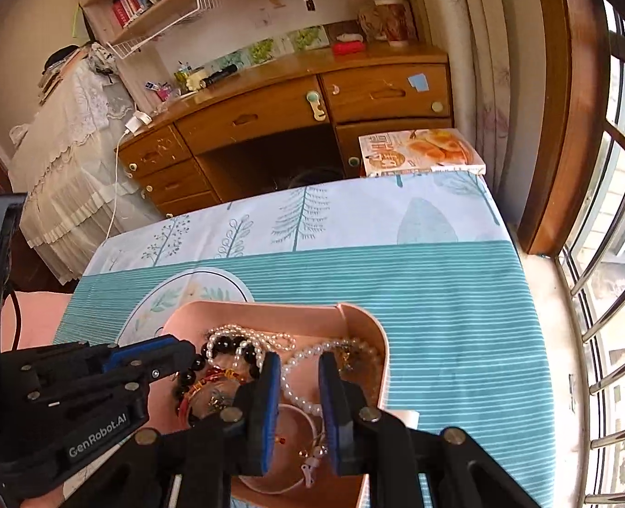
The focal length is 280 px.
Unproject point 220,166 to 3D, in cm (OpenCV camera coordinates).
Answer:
(-35.2, -34.8, 102.0)

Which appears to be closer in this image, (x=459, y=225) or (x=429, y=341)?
(x=429, y=341)

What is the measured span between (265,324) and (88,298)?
0.373m

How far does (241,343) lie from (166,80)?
1.445 m

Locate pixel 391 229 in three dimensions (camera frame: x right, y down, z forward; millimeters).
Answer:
(78, -25, 270)

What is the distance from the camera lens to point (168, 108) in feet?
3.098

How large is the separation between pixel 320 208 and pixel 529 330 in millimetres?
247

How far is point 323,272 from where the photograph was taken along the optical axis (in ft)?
0.844

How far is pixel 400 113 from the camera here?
0.672 meters

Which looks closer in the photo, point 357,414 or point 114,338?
point 357,414

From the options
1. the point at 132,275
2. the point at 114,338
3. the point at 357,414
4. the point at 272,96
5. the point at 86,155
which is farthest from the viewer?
the point at 86,155

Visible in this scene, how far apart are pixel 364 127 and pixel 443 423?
0.751 meters

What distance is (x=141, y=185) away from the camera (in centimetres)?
101.4

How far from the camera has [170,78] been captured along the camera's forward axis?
107.3 centimetres

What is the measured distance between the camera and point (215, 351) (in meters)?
0.216

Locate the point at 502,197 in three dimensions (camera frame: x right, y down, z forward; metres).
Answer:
(0.585, -0.193, 0.713)

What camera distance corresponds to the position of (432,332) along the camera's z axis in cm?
19.2

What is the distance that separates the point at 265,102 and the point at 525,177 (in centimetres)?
72.6

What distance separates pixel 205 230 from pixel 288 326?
8.60 inches

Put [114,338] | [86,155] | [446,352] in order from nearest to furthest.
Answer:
1. [446,352]
2. [114,338]
3. [86,155]

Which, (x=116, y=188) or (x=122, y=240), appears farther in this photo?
(x=116, y=188)

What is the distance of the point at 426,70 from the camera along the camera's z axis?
0.558 metres

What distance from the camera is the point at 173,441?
0.061 metres
